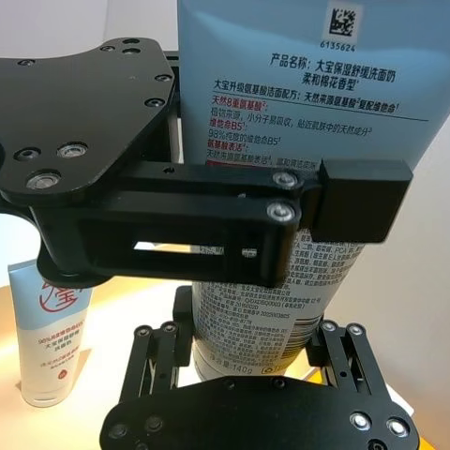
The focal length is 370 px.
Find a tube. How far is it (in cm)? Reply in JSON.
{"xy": [50, 313], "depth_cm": 30.2}
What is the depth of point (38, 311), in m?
0.29
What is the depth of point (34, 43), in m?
0.73
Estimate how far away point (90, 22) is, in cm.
76.5
